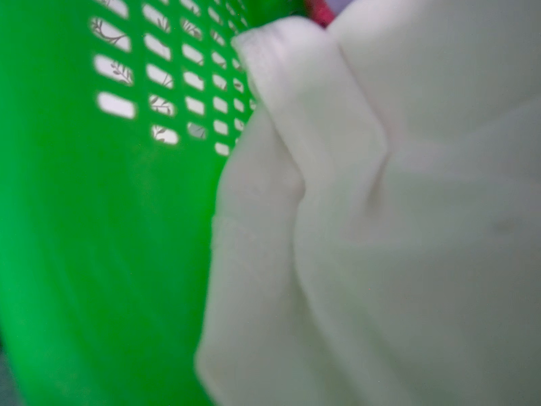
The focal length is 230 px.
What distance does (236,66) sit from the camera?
0.281 feet

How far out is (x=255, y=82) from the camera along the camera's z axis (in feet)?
0.27

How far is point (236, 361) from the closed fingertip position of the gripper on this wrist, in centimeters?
3.8

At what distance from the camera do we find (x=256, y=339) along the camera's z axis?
62mm

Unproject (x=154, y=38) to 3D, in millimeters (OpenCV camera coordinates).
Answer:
(-32, -42, 59)

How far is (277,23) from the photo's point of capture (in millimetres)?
81

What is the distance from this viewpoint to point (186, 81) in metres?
0.07

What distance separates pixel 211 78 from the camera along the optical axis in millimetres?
75

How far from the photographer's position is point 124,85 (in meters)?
0.05

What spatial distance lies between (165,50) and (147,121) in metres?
0.02

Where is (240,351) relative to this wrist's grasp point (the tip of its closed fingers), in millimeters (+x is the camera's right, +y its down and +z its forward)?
(2, -12, -35)

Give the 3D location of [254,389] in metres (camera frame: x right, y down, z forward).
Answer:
(-0.004, 0.046, 0.061)

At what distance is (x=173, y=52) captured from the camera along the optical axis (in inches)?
2.51

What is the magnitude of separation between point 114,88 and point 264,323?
6.8 centimetres

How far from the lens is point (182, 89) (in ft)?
0.21

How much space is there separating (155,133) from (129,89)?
11 mm

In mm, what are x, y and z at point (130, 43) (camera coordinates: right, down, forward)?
(-36, -38, 54)
